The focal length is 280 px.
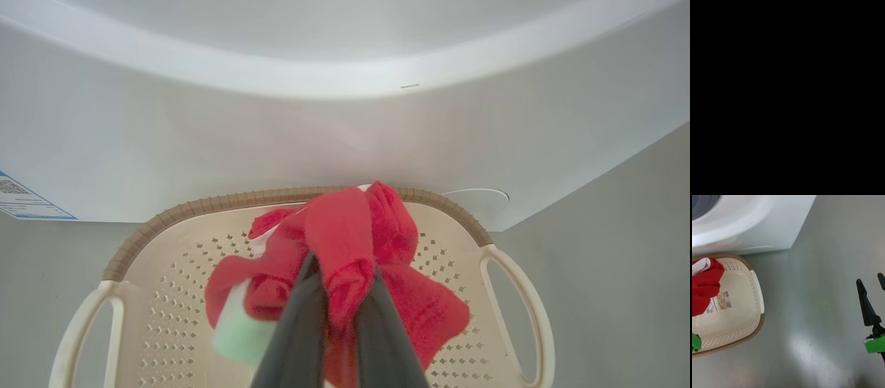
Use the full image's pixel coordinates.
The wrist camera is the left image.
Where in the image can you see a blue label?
(7,192)

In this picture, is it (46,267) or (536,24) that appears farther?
(46,267)

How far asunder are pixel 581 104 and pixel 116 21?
0.304 metres

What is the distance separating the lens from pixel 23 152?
0.215 meters

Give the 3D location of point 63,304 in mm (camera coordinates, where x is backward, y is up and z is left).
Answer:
(-284, -123, 316)

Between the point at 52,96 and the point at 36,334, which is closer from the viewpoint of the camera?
the point at 52,96

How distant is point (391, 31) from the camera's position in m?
0.169

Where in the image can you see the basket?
[144,238]

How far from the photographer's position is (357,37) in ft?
0.563

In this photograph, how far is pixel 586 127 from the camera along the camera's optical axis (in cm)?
22.6

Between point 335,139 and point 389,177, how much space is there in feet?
0.262

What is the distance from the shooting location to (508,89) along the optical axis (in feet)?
0.621

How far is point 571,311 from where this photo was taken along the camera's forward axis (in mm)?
414

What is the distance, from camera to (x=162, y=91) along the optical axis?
0.176 metres

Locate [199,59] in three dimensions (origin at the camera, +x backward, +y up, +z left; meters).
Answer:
(-0.171, 0.082, 0.089)

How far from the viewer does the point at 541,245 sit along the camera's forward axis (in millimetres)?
461

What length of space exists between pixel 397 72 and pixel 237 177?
0.172 m

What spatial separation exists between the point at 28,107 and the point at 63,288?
0.229m

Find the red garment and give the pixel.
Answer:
[345,255]

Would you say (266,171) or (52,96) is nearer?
(52,96)
